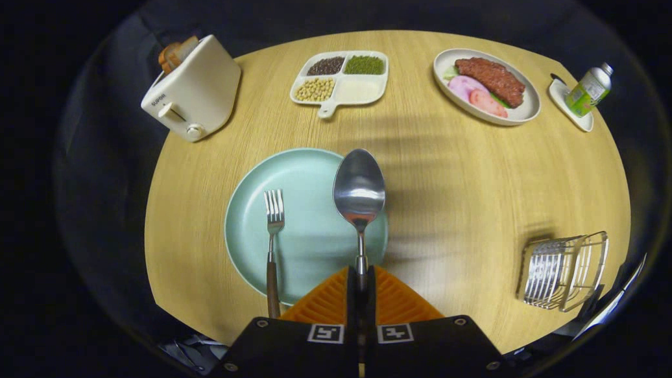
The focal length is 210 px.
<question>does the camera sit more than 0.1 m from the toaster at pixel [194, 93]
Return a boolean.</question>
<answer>True</answer>
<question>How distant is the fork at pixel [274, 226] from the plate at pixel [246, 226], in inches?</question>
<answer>Straight line: 1.7 in.</answer>
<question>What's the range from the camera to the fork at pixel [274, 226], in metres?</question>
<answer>It's roughly 0.257 m from the lens.</answer>
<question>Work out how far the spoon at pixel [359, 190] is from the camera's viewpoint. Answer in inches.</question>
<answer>Looks like 6.2 in.</answer>
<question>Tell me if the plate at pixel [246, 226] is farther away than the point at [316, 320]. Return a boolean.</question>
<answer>True</answer>
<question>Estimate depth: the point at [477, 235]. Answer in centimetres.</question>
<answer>Estimated at 20.8 cm.</answer>
